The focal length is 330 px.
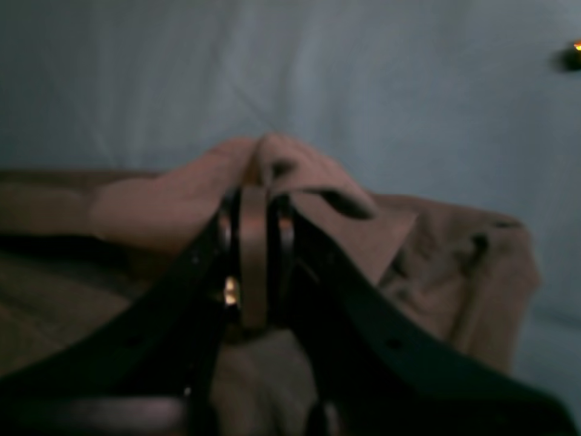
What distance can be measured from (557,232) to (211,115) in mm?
235

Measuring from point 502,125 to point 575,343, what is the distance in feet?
0.40

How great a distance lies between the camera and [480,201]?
0.20 meters

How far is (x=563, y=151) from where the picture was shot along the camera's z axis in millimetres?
190

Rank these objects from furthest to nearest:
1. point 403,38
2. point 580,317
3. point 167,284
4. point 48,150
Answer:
point 48,150
point 403,38
point 580,317
point 167,284

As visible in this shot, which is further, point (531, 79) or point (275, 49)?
point (275, 49)

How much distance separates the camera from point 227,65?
0.26 m

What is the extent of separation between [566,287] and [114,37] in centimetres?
39.3

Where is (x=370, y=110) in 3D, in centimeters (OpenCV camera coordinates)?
(5.2, -7.1, 22.5)

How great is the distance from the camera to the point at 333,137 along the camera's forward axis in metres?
0.23

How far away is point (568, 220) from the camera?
18.6cm

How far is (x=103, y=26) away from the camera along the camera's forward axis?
1.011 ft

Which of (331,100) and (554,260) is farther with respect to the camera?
(331,100)

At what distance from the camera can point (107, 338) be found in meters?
0.06

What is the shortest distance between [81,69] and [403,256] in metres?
0.34

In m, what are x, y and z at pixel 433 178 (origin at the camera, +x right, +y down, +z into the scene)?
(0.085, -0.024, 0.207)

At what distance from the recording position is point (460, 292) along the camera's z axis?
7.42 inches

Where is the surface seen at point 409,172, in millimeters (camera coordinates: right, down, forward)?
(73, -28, 212)

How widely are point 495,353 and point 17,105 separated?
0.47 m

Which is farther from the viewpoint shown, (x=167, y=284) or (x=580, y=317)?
(x=580, y=317)

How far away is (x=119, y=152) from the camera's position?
0.28 m

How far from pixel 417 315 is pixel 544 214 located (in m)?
0.09

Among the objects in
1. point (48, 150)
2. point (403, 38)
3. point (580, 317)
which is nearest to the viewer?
point (580, 317)
